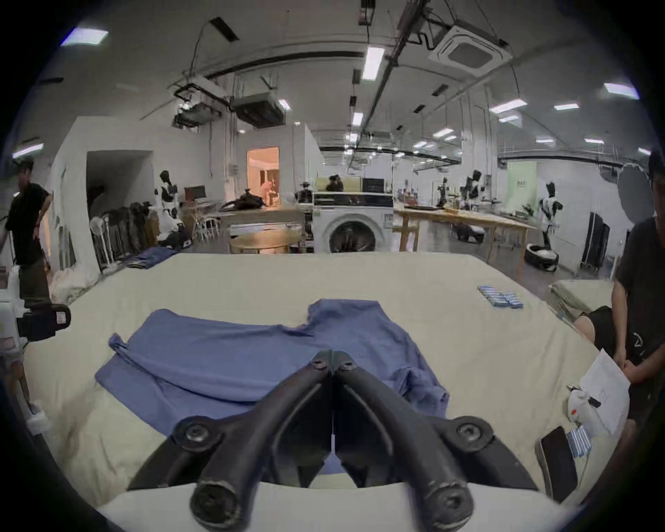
The spot at (425, 161) is how far from the camera? Round it. -> ~6.6 metres.
Camera distance of the spot at (403, 286)? Round it. -> ~0.6 metres.
What's the difference between how far the spot at (405, 147) is and how far the spot at (310, 281) is from the camera? Round it. -> ~6.3 metres.
Given 0.3 metres, is the spot at (260, 271) nearer the camera than that? -> No.
what is distance of the spot at (416, 163) to the camera
Round it. -> ~6.7 metres.
How far off is the spot at (310, 281) from the spot at (425, 161)? Round it. -> ~8.2 metres.
Compute the norm of the vector from the spot at (367, 150) to the spot at (405, 147). Round it. -> ~1.6 metres.
Distance of the spot at (260, 271) relative to the spot at (416, 163)? Round it. -> ~8.1 metres.
